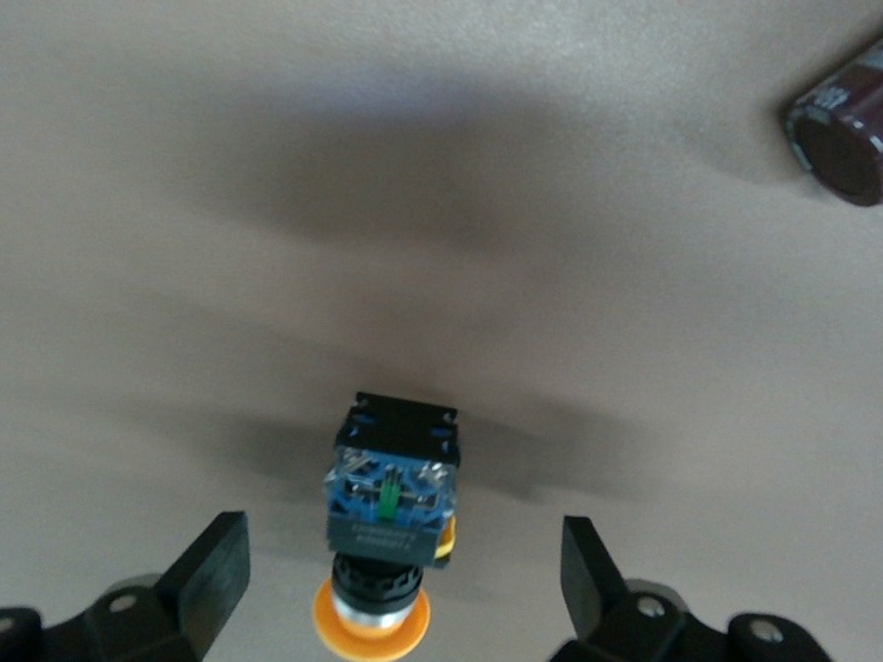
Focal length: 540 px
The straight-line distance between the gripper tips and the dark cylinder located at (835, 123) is 6 in.
